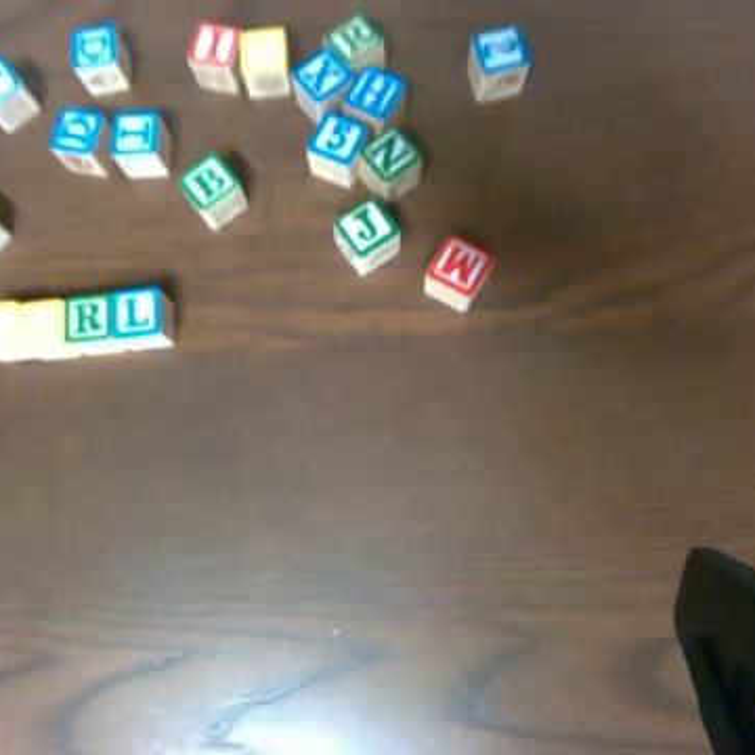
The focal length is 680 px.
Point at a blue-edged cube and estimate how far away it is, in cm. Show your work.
Location: (500, 51)
Edges: (469, 69), (528, 57)
Span in pixels = sqrt((528 - 469)^2 + (69 - 57)^2) = 60 px
Real span: about 3.6 cm
Depth = focal length * real span / span in pixels = 680 * 3.6 / 60 = 40.8 cm
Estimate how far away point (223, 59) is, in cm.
44.2
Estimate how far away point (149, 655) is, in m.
0.402
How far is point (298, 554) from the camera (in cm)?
40.3
